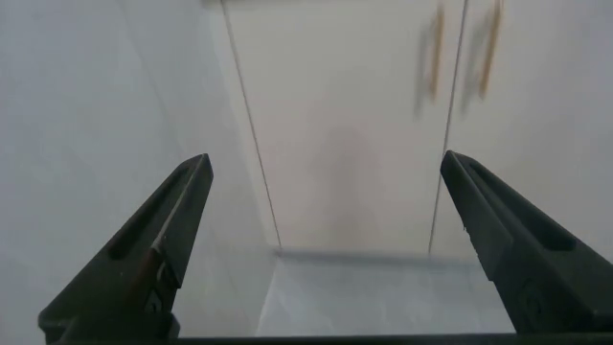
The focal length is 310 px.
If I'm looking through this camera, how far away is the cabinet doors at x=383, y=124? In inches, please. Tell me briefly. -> From where the picture was taken, the cabinet doors at x=383, y=124 is about 24.5 in away.
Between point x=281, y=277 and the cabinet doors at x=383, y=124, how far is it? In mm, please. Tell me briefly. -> Measured in 3D, the distance from the cabinet doors at x=383, y=124 to point x=281, y=277 is 587 mm.
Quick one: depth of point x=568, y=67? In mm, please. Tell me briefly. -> In this image, the depth of point x=568, y=67 is roughly 512 mm.
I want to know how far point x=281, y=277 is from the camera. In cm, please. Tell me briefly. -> Point x=281, y=277 lies at roughly 96.7 cm from the camera.
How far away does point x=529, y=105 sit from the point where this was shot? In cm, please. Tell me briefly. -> The z-distance from the camera to point x=529, y=105 is 55.7 cm.
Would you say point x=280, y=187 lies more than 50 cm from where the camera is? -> Yes.
